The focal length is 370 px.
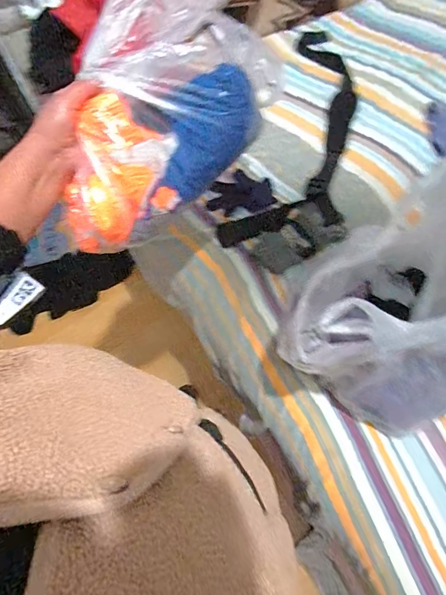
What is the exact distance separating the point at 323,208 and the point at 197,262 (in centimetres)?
29.0

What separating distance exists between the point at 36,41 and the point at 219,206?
987mm

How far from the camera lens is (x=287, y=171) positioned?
0.829 metres

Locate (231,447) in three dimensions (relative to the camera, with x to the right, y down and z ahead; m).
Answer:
(0.009, 0.162, 0.398)

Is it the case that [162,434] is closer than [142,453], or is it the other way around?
[142,453]

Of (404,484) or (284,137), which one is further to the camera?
(284,137)

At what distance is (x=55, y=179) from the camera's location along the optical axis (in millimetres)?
463

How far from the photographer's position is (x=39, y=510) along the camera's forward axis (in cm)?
17.3

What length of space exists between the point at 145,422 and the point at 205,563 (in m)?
0.099

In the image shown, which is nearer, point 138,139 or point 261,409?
point 138,139

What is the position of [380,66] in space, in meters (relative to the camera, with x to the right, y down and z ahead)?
(0.419, -0.613, 0.973)

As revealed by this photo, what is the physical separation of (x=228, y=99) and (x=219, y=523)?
47.0 centimetres

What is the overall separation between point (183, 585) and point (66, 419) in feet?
0.383

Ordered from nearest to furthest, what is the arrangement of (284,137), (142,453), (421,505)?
(142,453)
(421,505)
(284,137)

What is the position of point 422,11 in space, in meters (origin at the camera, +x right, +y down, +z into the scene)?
(0.581, -0.835, 1.070)

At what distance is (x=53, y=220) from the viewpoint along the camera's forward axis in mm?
498

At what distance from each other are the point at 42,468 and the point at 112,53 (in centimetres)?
45.2

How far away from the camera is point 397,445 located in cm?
58.0

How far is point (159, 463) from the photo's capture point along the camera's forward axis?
0.245 metres

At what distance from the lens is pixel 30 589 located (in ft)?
0.491

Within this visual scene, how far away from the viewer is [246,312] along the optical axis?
701 millimetres

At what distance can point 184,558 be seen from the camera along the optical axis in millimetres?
207

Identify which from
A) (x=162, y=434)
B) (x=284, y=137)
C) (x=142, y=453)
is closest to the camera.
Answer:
(x=142, y=453)
